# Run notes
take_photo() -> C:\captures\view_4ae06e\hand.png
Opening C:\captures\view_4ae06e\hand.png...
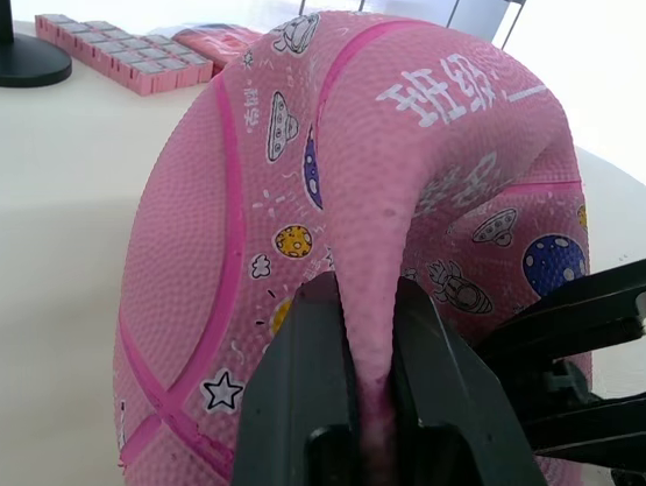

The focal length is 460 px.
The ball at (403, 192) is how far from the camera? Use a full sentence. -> The ball at (403, 192) has a depth from the camera of 7.0 cm.
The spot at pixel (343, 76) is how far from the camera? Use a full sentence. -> The spot at pixel (343, 76) is at a depth of 8.6 cm.
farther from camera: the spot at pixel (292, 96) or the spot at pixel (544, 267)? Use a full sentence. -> Of the spot at pixel (292, 96) and the spot at pixel (544, 267), the camera is farther from the spot at pixel (544, 267).
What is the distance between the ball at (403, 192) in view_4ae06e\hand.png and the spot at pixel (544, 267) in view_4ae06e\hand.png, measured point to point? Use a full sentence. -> The direct distance between the ball at (403, 192) in view_4ae06e\hand.png and the spot at pixel (544, 267) in view_4ae06e\hand.png works out to 8.8 cm.
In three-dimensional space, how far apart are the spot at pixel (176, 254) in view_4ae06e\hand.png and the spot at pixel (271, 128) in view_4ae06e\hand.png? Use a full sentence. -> The distance from the spot at pixel (176, 254) in view_4ae06e\hand.png to the spot at pixel (271, 128) in view_4ae06e\hand.png is 4.2 cm.
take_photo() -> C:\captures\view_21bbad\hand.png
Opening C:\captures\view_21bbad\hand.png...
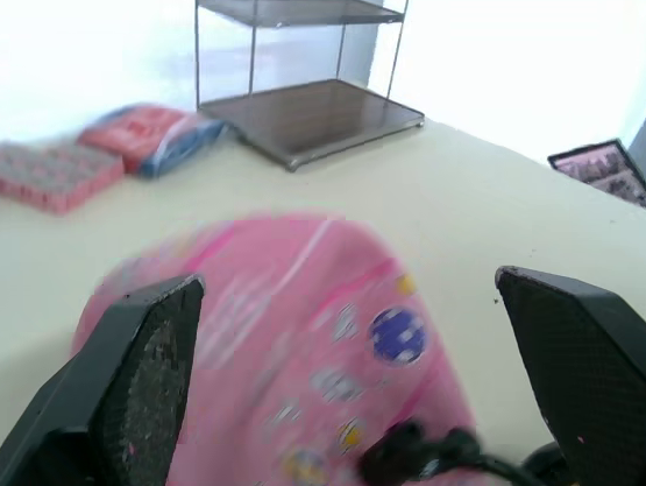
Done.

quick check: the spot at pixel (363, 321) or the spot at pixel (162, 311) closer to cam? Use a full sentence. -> Comparing how far the spot at pixel (363, 321) and the spot at pixel (162, 311) are from the camera, the nearer is the spot at pixel (162, 311).
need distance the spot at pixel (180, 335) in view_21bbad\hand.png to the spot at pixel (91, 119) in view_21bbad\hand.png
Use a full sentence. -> In the real scene, the spot at pixel (180, 335) in view_21bbad\hand.png and the spot at pixel (91, 119) in view_21bbad\hand.png are separated by 58.0 cm, point to point.
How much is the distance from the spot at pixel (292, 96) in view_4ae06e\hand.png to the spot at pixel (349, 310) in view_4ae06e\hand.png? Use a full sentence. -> The straight-line distance between the spot at pixel (292, 96) in view_4ae06e\hand.png and the spot at pixel (349, 310) in view_4ae06e\hand.png is 7.0 cm.
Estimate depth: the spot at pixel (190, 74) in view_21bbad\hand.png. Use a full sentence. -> The camera is separated from the spot at pixel (190, 74) in view_21bbad\hand.png by 64.2 cm.
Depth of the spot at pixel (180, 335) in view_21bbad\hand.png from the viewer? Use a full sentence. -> The z-distance from the camera to the spot at pixel (180, 335) in view_21bbad\hand.png is 8.8 cm.
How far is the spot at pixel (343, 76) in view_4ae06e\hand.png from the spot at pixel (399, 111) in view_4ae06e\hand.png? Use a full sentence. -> From the spot at pixel (343, 76) in view_4ae06e\hand.png to the spot at pixel (399, 111) in view_4ae06e\hand.png it is 1.6 cm.
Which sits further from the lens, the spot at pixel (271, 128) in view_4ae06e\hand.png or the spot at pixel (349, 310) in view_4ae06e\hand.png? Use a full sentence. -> For the spot at pixel (349, 310) in view_4ae06e\hand.png versus the spot at pixel (271, 128) in view_4ae06e\hand.png, the deeper object is the spot at pixel (271, 128) in view_4ae06e\hand.png.
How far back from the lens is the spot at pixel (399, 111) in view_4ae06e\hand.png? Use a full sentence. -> The spot at pixel (399, 111) in view_4ae06e\hand.png lies at roughly 7.7 cm from the camera.
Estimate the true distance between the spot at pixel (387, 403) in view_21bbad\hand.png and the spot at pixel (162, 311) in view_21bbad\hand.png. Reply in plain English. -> Straight-line distance, the spot at pixel (387, 403) in view_21bbad\hand.png to the spot at pixel (162, 311) in view_21bbad\hand.png: 14.9 cm.
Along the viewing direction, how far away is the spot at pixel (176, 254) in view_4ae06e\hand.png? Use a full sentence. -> The z-distance from the camera to the spot at pixel (176, 254) in view_4ae06e\hand.png is 12.3 cm.
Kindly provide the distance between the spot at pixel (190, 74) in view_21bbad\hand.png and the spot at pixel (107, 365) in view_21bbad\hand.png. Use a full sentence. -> The distance of the spot at pixel (190, 74) in view_21bbad\hand.png from the spot at pixel (107, 365) in view_21bbad\hand.png is about 65.2 cm.
